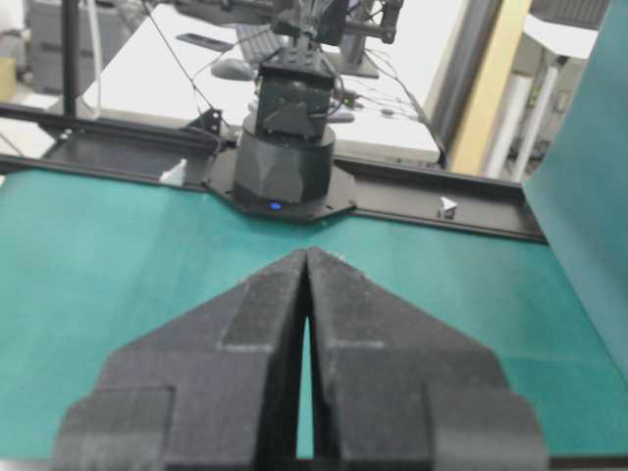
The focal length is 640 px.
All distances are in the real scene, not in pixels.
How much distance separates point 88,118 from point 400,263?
1.531 feet

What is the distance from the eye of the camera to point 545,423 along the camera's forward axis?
54.7 centimetres

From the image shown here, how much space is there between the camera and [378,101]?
118.4 cm

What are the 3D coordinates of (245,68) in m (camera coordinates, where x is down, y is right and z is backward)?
(-0.327, -0.118, -1.180)

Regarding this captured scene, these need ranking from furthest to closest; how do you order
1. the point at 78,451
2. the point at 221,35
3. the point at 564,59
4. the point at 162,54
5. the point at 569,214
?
the point at 564,59, the point at 221,35, the point at 162,54, the point at 569,214, the point at 78,451

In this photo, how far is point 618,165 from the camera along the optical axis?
69.0 cm

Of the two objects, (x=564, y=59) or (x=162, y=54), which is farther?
(x=564, y=59)

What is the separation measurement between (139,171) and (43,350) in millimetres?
333

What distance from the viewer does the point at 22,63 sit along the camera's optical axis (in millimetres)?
3097

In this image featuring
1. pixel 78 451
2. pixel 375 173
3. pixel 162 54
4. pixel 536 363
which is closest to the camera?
pixel 78 451

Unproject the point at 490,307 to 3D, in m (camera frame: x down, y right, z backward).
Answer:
(0.067, 0.193, -0.683)

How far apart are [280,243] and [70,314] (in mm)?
244

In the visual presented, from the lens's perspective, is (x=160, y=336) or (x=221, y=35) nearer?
(x=160, y=336)

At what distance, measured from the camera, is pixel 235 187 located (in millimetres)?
762

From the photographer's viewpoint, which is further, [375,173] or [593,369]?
[375,173]

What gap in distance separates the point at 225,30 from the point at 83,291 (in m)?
0.985

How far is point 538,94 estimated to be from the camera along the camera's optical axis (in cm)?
179.9

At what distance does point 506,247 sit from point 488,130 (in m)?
1.104

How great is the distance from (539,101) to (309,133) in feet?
3.741

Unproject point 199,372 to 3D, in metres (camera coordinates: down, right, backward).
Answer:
(0.017, -0.014, -0.083)

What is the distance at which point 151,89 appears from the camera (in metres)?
1.052

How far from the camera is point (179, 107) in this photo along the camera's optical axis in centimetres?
101.2

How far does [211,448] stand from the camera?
0.257 feet
